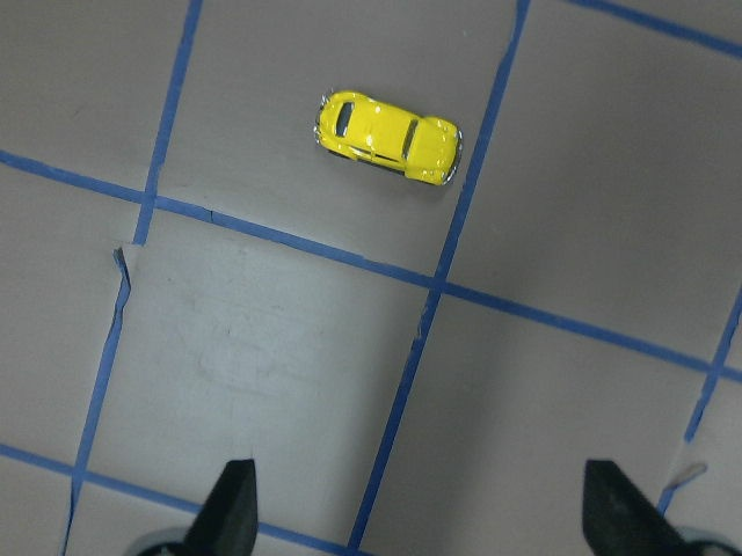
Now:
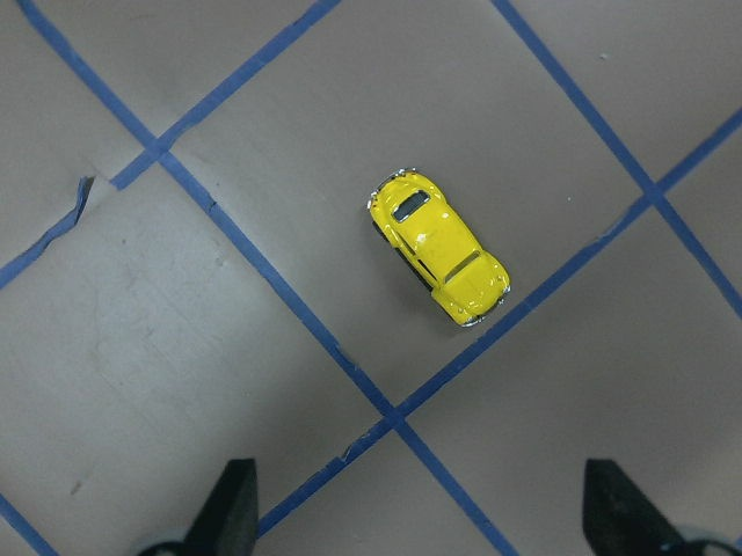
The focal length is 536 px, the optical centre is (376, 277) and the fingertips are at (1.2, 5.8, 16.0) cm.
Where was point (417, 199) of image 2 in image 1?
[346, 111]
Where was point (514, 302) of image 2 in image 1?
[472, 141]
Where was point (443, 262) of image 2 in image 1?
[393, 144]
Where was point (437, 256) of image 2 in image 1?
[386, 143]
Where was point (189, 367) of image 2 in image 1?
[270, 339]
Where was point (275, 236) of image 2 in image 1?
[268, 208]
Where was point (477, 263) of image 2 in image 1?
[420, 129]
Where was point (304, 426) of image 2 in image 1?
[377, 331]
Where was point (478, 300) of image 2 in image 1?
[441, 157]
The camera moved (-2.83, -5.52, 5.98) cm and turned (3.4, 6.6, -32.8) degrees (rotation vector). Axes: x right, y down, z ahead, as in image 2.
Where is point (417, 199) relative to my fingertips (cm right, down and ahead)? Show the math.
Match in image 1: (346, 111)
Lens distortion: small
With the camera's turn undone = (346, 111) rotated by (-3.4, -6.6, 32.8) degrees = (373, 136)
Disparity in y = 136 − 199 = -63 px
Pixels from centre = 136 − 277 = -141 px
Depth = (focal length × move down − pixels from centre × move ahead) / disparity = (536 × (-5.52) − (-141) × 5.98) / (-63) = (-2958.72 − (-843.18)) / (-63) = -2115.54 / (-63) = 33.6 cm
Right of the camera = (x − centre x) × depth / focal length = (417 − 376) × 33.6 / 536 = 2.6 cm
Down from the camera = (y − centre y) × depth / focal length = (199 − 277) × 33.6 / 536 = -4.9 cm
Offset = (right, down, depth) − fingertips = (2.6, -4.9, 33.6) − (1.2, 5.8, 16.0) = (1.4, -10.7, 17.6) cm
Would the fingertips close on that exact spot? no
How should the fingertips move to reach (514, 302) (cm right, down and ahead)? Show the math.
Match in image 1: (472, 141)
Lens distortion: small
With the camera's turn undone = (472, 141) rotated by (-3.4, -6.6, 32.8) degrees = (459, 229)
Disparity in y = 229 − 302 = -73 px
Pixels from centre = 229 − 277 = -48 px
Depth = (focal length × move down − pixels from centre × move ahead) / disparity = (536 × (-5.52) − (-48) × 5.98) / (-73) = (-2958.72 − (-287.04)) / (-73) = -2671.68 / (-73) = 36.6 cm
Right of the camera = (x − centre x) × depth / focal length = (514 − 376) × 36.6 / 536 = 9.4 cm
Down from the camera = (y − centre y) × depth / focal length = (302 − 277) × 36.6 / 536 = 1.7 cm
Offset = (right, down, depth) − fingertips = (9.4, 1.7, 36.6) − (1.2, 5.8, 16.0) = (8.2, -4.1, 20.6) cm
Would the fingertips close on that exact spot? no
